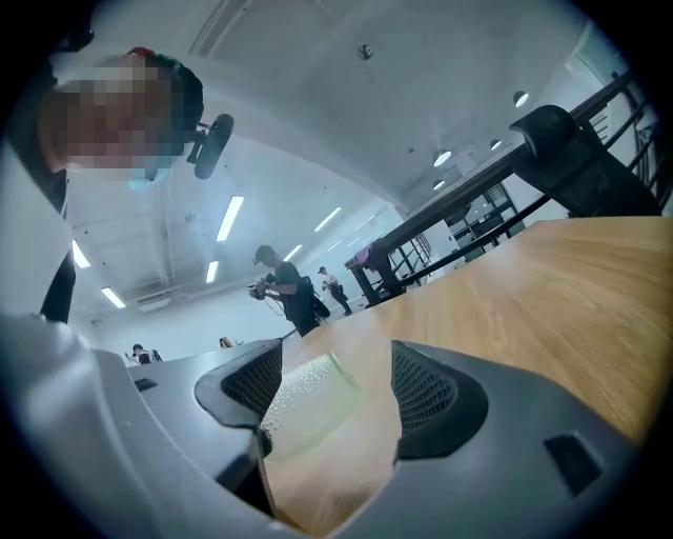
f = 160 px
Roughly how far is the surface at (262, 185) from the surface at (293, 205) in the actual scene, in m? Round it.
1.3 m

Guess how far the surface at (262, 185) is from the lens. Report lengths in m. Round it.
3.2 m

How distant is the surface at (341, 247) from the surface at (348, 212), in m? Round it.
1.4 m

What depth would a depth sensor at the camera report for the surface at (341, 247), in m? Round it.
5.8 m

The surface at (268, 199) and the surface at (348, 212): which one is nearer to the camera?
the surface at (268, 199)

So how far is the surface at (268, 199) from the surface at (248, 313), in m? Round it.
4.2 m

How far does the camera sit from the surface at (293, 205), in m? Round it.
4.3 m

